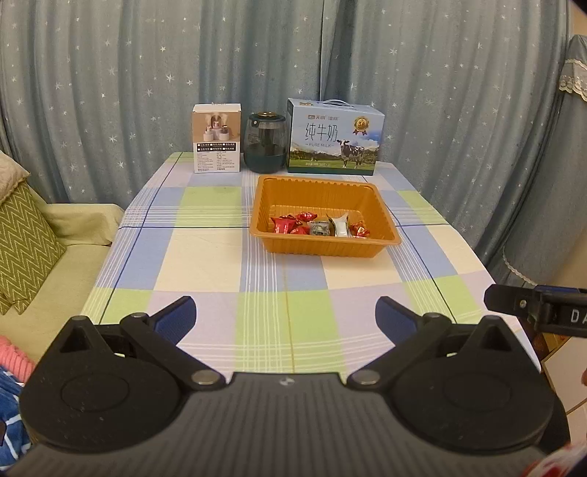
Q: Give the depth of the surface at (52, 243) relative to the camera.
A: 804 mm.
Q: Locate the milk carton and estimate the distance from the camera (millimetres).
A: (335, 141), 756 mm
Q: If you measured from the camera, would the surface at (461, 62) or the orange tray be closer?
A: The orange tray is in front.
